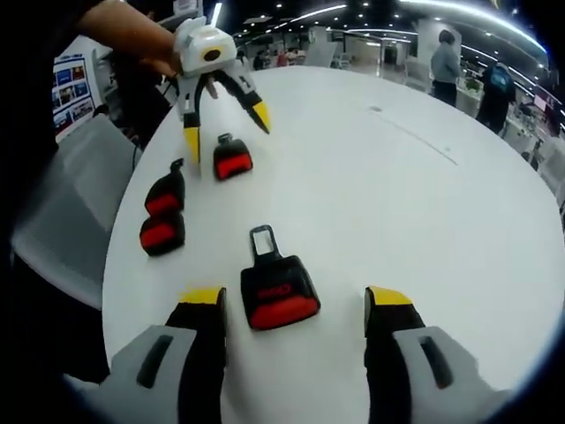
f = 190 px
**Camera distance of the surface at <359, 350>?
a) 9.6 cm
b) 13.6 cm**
a

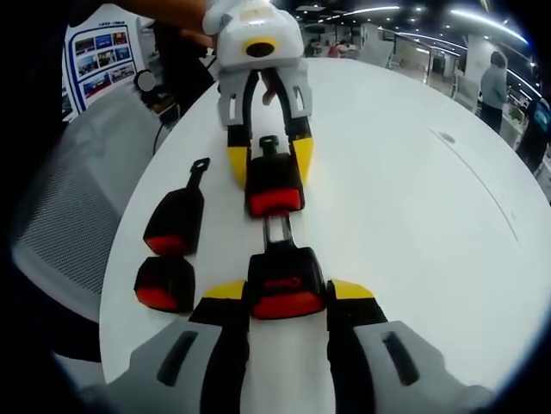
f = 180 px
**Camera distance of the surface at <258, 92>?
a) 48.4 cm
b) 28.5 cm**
a

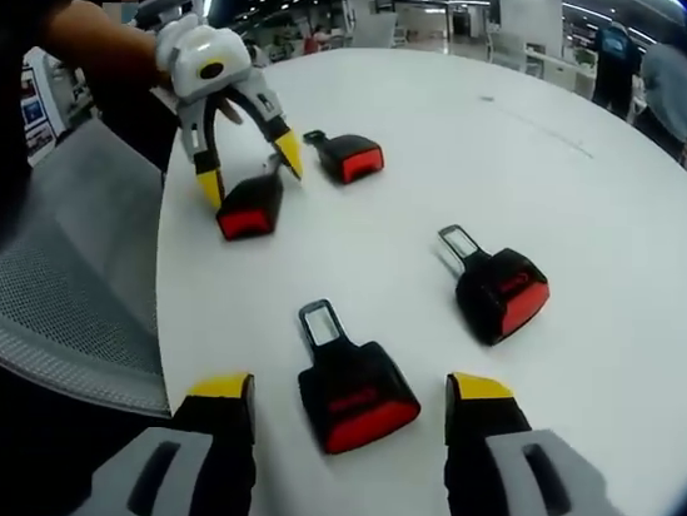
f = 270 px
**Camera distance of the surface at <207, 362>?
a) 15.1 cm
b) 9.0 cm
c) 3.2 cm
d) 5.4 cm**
a

